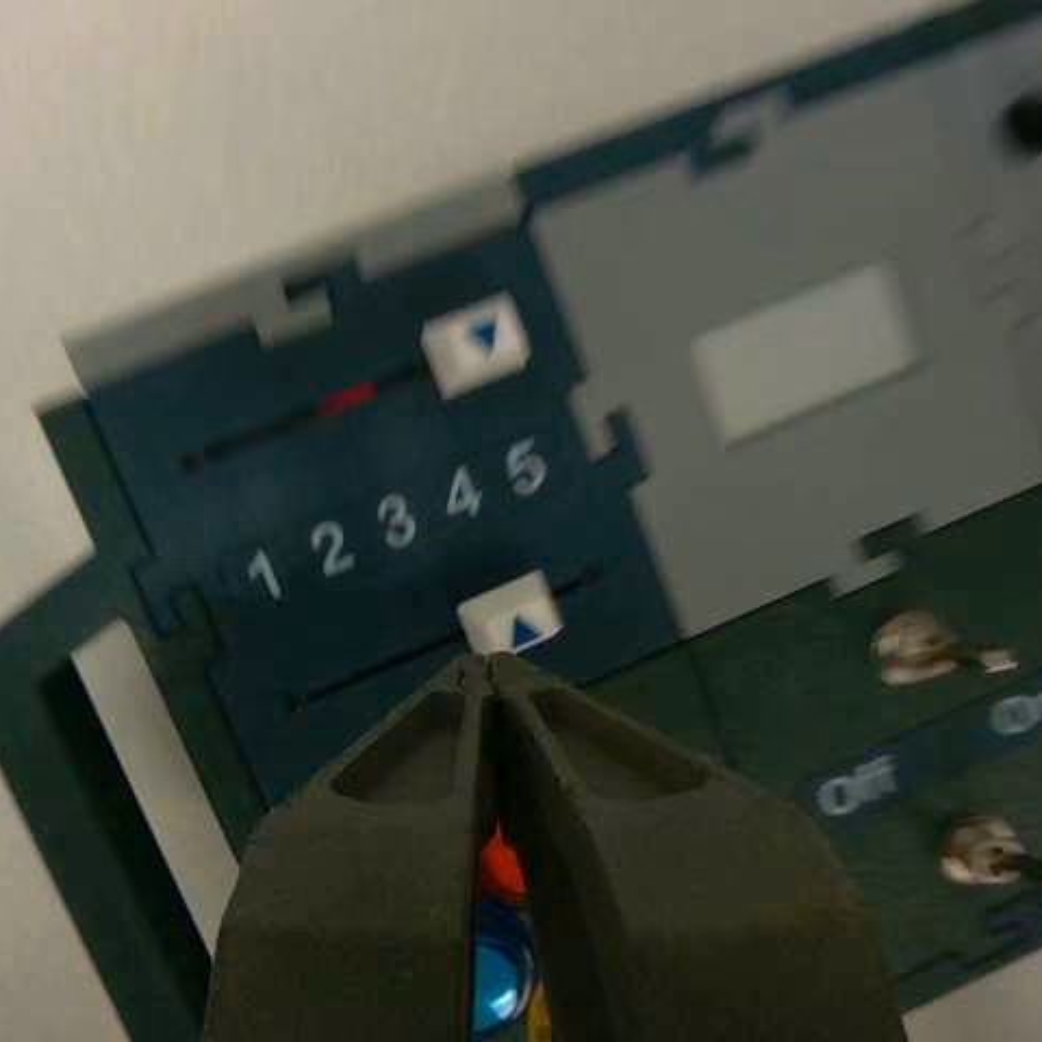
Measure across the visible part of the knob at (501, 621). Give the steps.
Physical size ~ 2.1 cm
Endpoints: (465, 637), (555, 599)
Size in pixels = sqrt((555 - 465)**2 + (637 - 599)**2) = 98 px
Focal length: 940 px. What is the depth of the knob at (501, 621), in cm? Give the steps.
Distance = focal length * physical size / size in pixels = 940 * 2.1 / 98 = 20.1 cm
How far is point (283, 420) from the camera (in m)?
0.20
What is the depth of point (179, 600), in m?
0.20
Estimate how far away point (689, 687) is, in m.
0.21
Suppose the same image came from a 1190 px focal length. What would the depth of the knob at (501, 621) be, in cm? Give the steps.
Distance = focal length * physical size / size in pixels = 1190 * 2.1 / 98 = 25.5 cm
